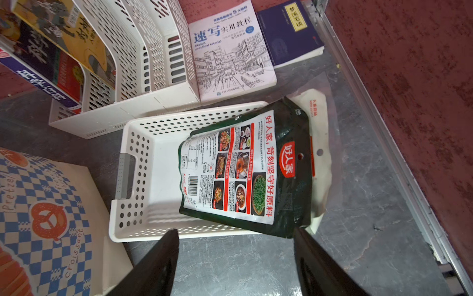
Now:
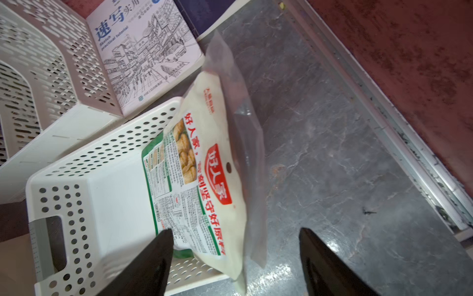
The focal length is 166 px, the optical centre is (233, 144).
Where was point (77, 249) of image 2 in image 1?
[138, 189]
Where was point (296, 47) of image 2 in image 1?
[345, 98]
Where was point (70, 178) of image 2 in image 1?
[147, 133]
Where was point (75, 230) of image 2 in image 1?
[140, 173]
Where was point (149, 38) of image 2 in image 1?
[236, 54]
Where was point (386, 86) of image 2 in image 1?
[403, 146]
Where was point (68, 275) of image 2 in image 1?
[130, 205]
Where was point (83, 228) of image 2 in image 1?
[144, 174]
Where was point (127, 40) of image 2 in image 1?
[218, 49]
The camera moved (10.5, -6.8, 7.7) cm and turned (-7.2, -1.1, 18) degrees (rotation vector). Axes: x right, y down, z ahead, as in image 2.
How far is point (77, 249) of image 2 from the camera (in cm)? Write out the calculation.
Same point in image 1: (138, 189)
Lens distortion: small, but non-square pixels can throw off triangulation
Depth by eye ≈ 28.2 cm
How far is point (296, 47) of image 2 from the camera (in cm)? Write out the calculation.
Same point in image 1: (345, 98)
Lens distortion: small, but non-square pixels can throw off triangulation
Depth by eye ≈ 27.0 cm
